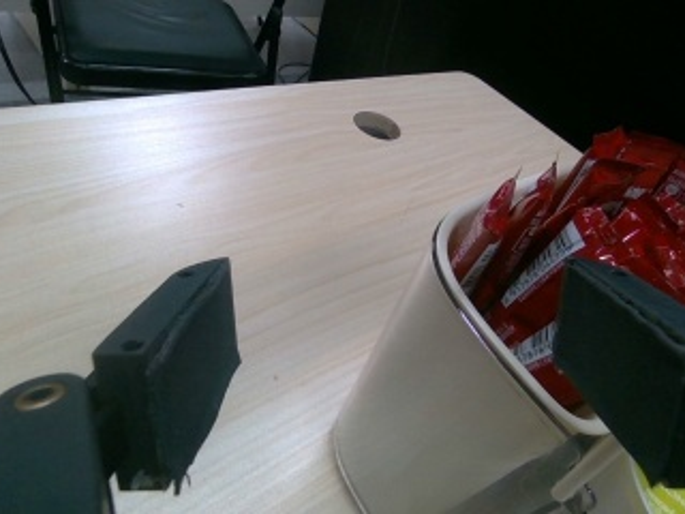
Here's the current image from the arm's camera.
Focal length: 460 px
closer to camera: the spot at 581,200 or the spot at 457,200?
the spot at 581,200
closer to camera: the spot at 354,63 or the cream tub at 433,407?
the cream tub at 433,407
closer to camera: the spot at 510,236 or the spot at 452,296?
the spot at 452,296
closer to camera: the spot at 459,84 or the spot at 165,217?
the spot at 165,217
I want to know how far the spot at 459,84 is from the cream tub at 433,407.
~541 mm
